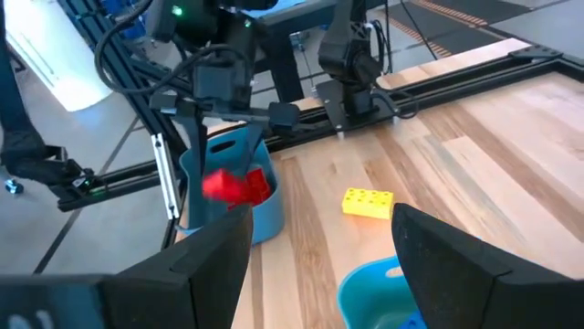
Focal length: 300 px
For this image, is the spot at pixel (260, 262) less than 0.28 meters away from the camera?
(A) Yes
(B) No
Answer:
(B) No
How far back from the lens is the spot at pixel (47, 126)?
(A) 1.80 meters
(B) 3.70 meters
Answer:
(B) 3.70 meters
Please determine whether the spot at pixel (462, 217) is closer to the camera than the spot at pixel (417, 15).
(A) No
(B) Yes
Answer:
(B) Yes
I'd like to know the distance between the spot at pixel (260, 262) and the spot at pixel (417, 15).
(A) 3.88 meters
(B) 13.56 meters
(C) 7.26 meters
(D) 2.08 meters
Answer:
(A) 3.88 meters
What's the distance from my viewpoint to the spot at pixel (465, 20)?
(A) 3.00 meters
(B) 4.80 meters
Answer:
(A) 3.00 meters
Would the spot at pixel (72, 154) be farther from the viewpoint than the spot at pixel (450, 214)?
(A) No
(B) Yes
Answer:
(B) Yes
